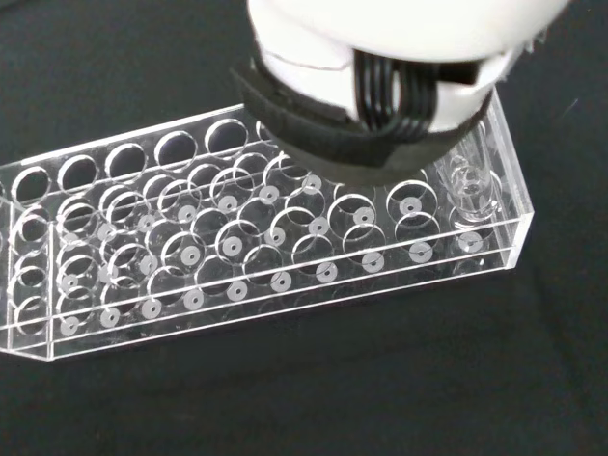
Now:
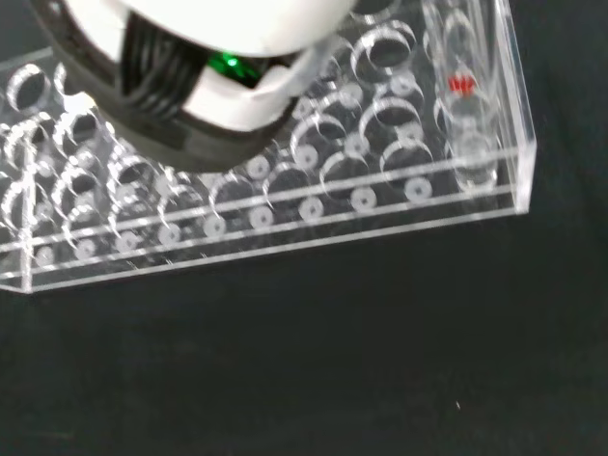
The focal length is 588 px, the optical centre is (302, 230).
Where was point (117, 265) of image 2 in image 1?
[137, 335]
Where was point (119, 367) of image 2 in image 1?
[137, 432]
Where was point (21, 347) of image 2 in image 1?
[41, 412]
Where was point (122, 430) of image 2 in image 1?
out of view
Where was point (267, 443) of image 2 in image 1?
out of view
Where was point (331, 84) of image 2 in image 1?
hidden
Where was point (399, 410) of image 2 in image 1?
out of view
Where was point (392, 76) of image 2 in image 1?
hidden
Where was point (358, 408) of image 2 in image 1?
out of view
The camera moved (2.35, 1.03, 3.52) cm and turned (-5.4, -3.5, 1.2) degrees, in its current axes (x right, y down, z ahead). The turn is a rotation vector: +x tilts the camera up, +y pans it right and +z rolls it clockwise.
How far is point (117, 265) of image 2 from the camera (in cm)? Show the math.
Same point in image 1: (137, 335)
Lens distortion: small
With the camera's turn undone = (137, 335) rotated by (5.4, 3.5, -1.2) degrees = (179, 280)
Parallax in x = 179 - 117 = 62 px
Pixels from centre = 179 - 302 = -123 px
Depth = (focal length * move right - pixels from centre * move ahead) / parallax = (588 * 2.35 - (-123) * 3.52) / 62 = (1381.8 - (-432.96)) / 62 = 1814.76 / 62 = 29.3 cm
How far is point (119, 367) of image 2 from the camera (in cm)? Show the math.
Same point in image 1: (137, 432)
Lens distortion: small
With the camera's turn undone = (137, 432) rotated by (5.4, 3.5, -1.2) degrees = (183, 372)
Parallax in x = 183 - 119 = 64 px
Pixels from centre = 183 - 302 = -119 px
Depth = (focal length * move right - pixels from centre * move ahead) / parallax = (588 * 2.35 - (-119) * 3.52) / 64 = (1381.8 - (-418.88)) / 64 = 1800.68 / 64 = 28.1 cm
